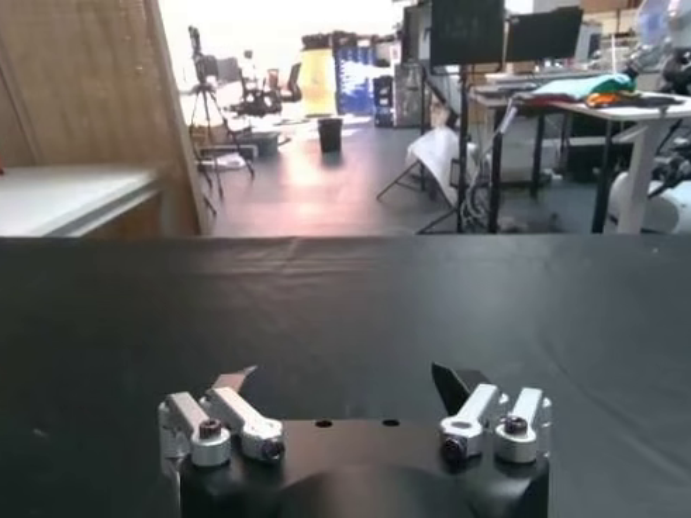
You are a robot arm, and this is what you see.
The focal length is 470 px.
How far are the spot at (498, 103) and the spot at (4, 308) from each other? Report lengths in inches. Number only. 80
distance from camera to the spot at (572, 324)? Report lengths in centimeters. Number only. 42
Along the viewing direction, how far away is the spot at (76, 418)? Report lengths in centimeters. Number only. 34
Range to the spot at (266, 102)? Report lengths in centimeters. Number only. 579
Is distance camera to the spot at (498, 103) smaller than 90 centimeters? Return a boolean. false
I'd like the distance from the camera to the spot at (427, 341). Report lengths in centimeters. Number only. 41
